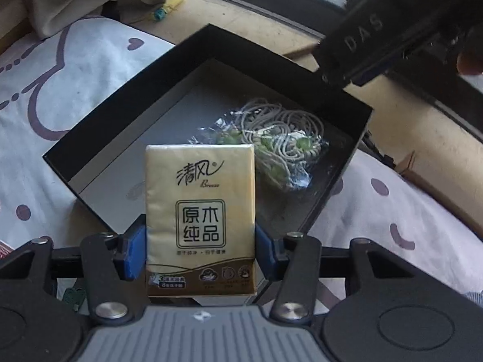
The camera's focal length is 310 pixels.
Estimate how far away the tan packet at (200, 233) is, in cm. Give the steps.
True size ~ 7.0 cm
Edge pixels: (200, 145), (201, 295)
Size in the image = sqrt((201 - 200)**2 + (295 - 145)**2) = 150 px
Depth = focal length * true size / size in the image = 310 * 7.0 / 150 = 14.5 cm
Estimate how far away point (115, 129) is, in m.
0.258
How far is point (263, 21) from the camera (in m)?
0.454
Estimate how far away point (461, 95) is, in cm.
25.3
